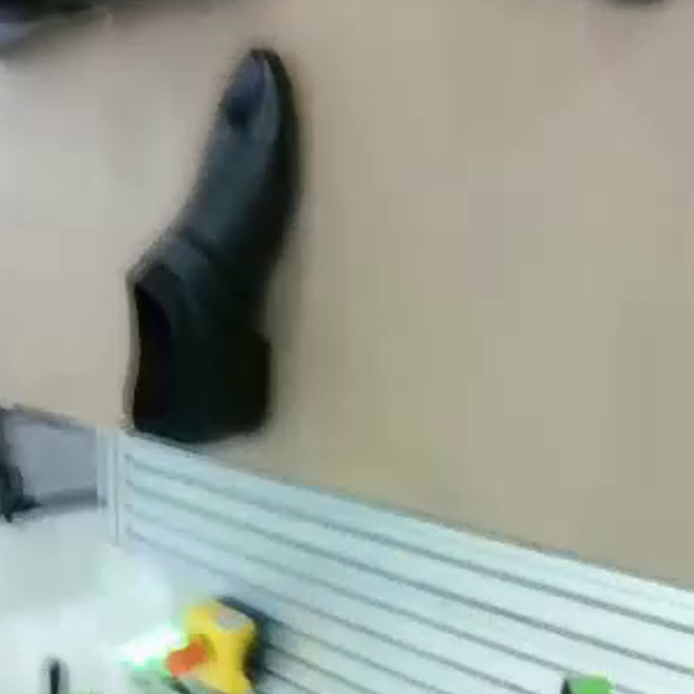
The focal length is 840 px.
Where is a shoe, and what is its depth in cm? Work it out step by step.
Pixel: (197, 378)
Opposite edges: (184, 443), (236, 69)
Size in pixels = sqrt((236 - 184)**2 + (443 - 69)**2) = 378 px
Actual size ~ 25.7 cm
Distance from the camera = focal length * actual size / size in pixels = 840 * 25.7 / 378 = 57.1 cm
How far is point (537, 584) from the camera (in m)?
0.624
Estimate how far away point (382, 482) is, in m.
0.537
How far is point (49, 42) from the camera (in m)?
0.741
